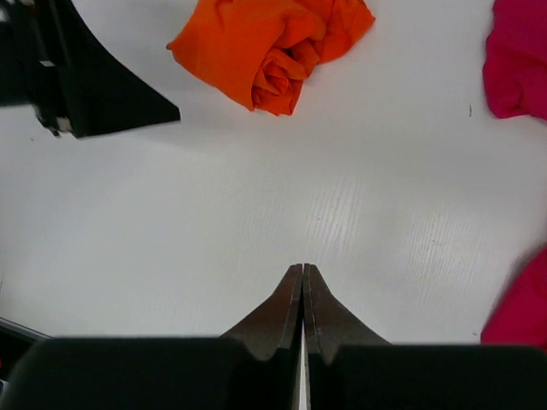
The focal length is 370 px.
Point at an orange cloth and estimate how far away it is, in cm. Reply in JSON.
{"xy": [252, 47], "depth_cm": 33.8}
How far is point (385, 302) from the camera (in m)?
0.425
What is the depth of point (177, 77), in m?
0.456
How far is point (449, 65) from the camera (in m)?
0.396
